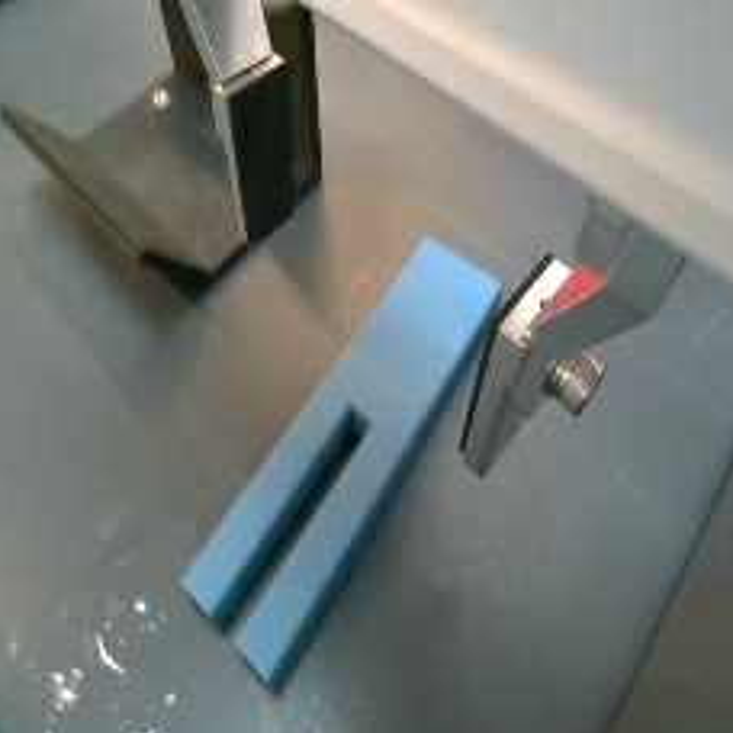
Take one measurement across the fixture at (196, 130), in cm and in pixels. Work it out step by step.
Real size ≈ 11.0 cm
Endpoints: (87, 202), (313, 54)
Apparent size = √((313 - 87)² + (202 - 54)²) = 270 px
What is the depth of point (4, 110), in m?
0.243
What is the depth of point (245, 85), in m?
0.124
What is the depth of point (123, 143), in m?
0.277
